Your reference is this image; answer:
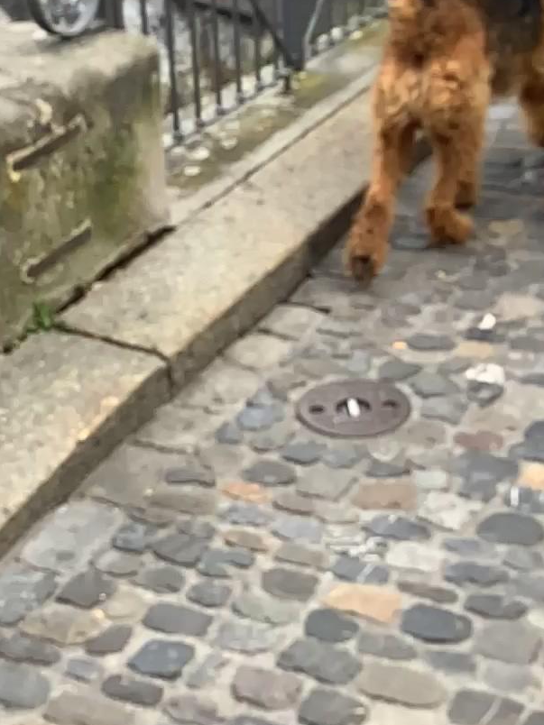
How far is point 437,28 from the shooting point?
10.3 feet

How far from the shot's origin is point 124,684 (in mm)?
2150

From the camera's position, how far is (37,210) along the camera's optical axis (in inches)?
118

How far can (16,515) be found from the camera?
2530mm

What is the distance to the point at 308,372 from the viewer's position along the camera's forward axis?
2995mm

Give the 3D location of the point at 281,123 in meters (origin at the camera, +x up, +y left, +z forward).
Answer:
(0.68, -0.02, 4.07)

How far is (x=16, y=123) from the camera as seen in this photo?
2.87m

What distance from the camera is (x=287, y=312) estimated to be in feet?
10.7

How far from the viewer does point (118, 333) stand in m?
3.02

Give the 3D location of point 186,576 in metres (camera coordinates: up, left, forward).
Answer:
(-0.36, 0.14, 2.38)

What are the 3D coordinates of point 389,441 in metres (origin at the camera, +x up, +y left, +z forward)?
(-0.15, -0.22, 2.73)

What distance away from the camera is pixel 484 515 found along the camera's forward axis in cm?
249
